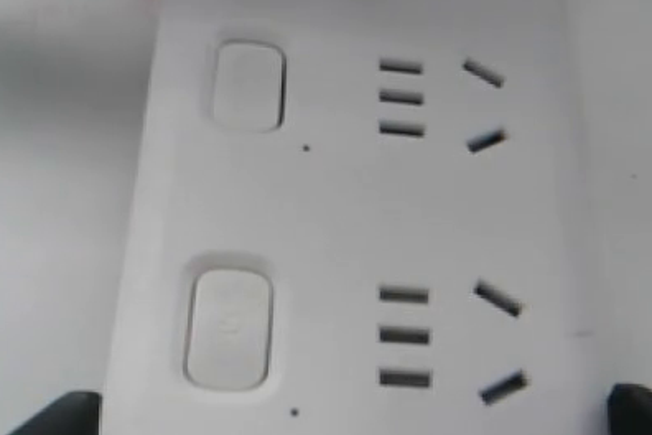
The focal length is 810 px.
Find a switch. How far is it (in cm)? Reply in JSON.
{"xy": [226, 360], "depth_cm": 10.3}
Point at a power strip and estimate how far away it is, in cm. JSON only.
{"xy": [358, 392], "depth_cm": 10.3}
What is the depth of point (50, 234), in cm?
14.5
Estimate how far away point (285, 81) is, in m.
0.12
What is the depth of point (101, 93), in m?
0.16
